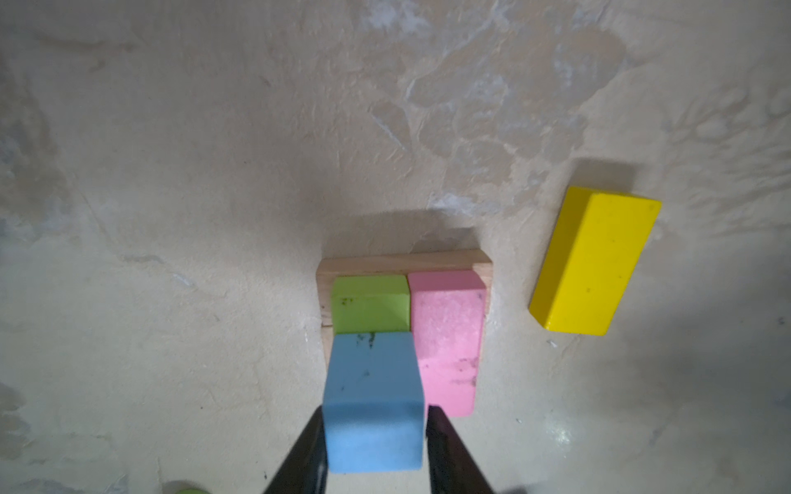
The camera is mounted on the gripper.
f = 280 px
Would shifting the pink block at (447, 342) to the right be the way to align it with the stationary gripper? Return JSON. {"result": false}
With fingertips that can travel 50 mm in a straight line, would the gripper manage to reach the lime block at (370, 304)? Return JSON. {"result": true}
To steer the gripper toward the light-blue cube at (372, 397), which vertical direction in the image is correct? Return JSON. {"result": "up"}
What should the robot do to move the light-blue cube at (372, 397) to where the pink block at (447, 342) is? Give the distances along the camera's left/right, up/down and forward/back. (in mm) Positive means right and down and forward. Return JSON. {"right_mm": 29, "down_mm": -6, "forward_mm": 28}
